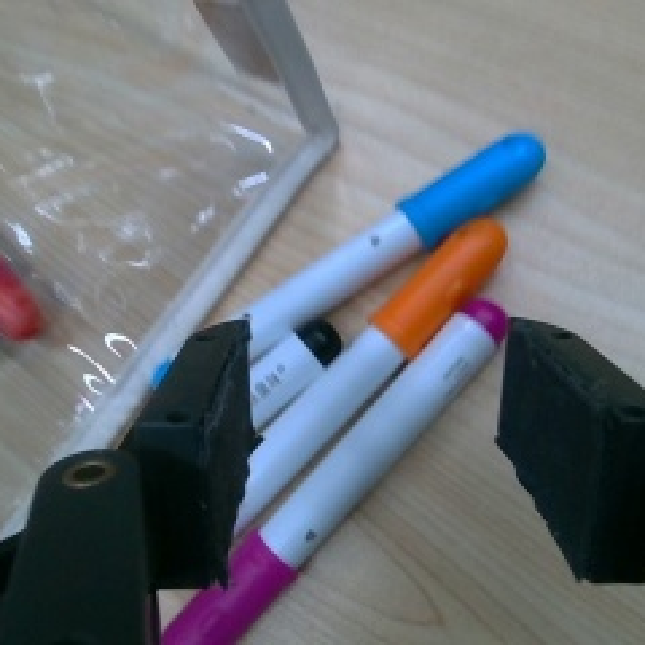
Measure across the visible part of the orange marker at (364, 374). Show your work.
True size: about 1.3 cm
Endpoints: (344, 356), (377, 387)
Size in the image = sqrt((377 - 344)^2 + (387 - 356)^2) = 45 px
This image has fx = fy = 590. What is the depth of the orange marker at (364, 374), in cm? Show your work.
Depth = focal length * true size / size in the image = 590 * 1.3 / 45 = 17.0 cm
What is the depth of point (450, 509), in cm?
16.1
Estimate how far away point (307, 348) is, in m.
0.167
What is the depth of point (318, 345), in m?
0.167
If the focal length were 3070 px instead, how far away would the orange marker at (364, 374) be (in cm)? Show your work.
Depth = focal length * true size / size in the image = 3070 * 1.3 / 45 = 88.7 cm
